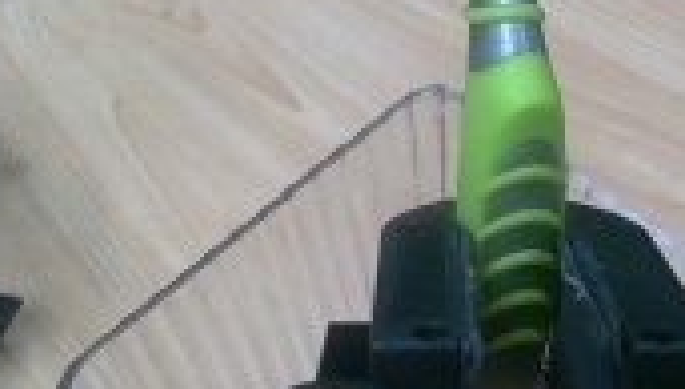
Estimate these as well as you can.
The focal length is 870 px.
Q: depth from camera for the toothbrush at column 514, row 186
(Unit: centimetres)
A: Roughly 9.2 centimetres.
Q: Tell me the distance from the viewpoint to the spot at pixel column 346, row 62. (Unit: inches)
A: Looks like 14.4 inches.
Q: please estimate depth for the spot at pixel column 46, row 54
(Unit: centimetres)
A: 39.3 centimetres.
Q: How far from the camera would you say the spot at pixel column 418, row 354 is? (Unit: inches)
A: 3.0 inches or so.
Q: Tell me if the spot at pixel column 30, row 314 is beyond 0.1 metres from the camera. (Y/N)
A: Y
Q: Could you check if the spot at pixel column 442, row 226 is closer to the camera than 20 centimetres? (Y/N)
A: Y
